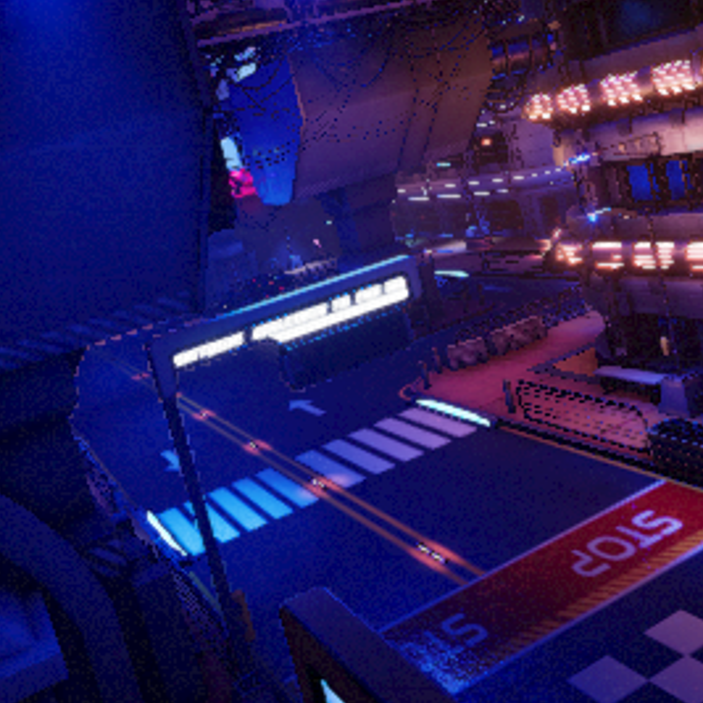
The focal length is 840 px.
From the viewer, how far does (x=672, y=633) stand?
16031 mm

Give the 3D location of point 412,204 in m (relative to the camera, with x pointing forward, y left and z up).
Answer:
(67.65, -4.64, 12.23)

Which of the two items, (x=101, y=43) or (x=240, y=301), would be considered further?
(x=240, y=301)

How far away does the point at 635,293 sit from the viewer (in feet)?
85.6

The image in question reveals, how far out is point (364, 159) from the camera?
38.4m

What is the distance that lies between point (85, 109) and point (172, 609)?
952cm

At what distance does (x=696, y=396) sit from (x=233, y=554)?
13.3 metres

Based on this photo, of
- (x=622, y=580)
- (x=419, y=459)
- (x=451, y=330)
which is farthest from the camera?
(x=451, y=330)

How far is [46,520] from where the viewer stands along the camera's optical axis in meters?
15.8

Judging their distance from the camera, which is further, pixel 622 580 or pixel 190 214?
pixel 622 580

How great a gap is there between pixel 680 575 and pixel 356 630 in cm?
1478

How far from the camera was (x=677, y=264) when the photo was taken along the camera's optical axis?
23.1 m

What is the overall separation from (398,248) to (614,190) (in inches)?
642

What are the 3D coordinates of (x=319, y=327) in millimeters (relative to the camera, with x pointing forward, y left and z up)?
(15284, 633, 506)

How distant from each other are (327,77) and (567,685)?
23.6 m

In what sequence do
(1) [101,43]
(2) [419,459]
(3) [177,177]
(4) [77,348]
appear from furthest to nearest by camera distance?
1. (2) [419,459]
2. (4) [77,348]
3. (3) [177,177]
4. (1) [101,43]

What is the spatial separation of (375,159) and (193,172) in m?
26.7

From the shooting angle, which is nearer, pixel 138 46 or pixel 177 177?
pixel 138 46

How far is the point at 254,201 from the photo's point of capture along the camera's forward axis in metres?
68.4

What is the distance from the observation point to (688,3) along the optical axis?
21698 millimetres

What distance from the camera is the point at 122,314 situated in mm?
15044

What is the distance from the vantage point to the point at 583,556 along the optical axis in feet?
62.4

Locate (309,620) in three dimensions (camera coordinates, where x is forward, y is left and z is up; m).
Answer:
(4.77, 0.25, -1.43)
